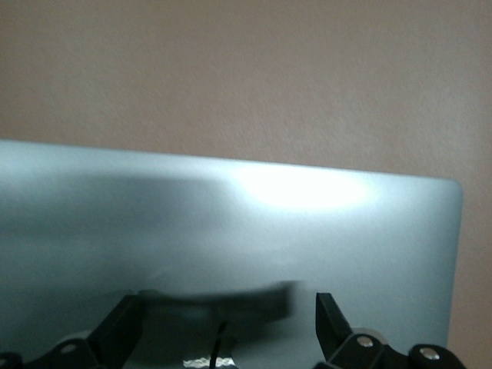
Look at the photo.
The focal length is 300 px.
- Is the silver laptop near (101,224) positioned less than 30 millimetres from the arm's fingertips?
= Nope.
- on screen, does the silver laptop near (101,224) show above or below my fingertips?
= Above.
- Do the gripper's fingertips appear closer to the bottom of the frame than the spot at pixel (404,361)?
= Nope.
